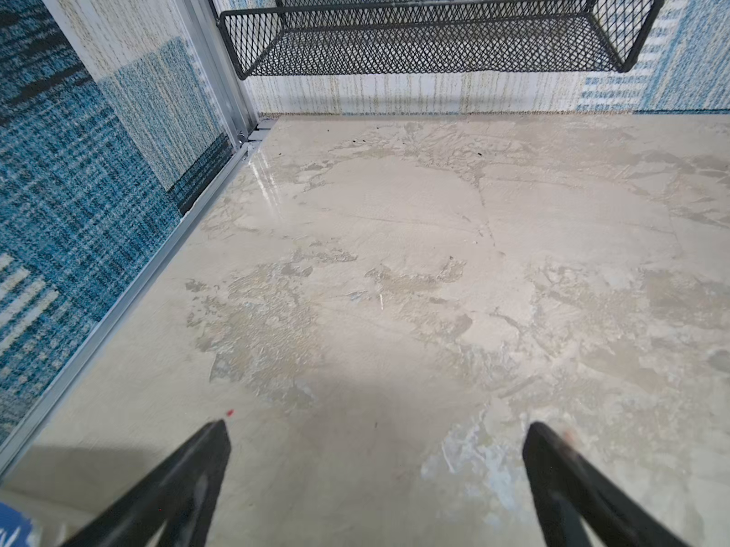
1. What's the camera's distance to point 560,82 (metres)? Reply in plain English.
Point 560,82 sits about 0.344 metres away.
2. Work out how far point 336,183 is from the camera's viewpoint. Answer in metres. Reply in plain English.
It's about 0.311 metres away.
3. Say the depth of point 487,500. Answer in metres. Reply in plain English.
Around 0.144 metres.
4. Find the distance between point 413,140 and the camera. Answer in metres. Reply in plain English.
Approximately 0.346 metres.
5. How much deeper does point 714,84 sit in the image than point 721,366 (metres)? Reply in plain English.
Around 0.152 metres, I think.
6. Checking: how far is point 217,447 from my camera right now (metres)? Reply in plain English.
Roughly 0.094 metres.
7. Please compute the straight-line distance between point 560,82 and point 217,447. Answer in metres. Reply in plain English.
About 0.450 metres.
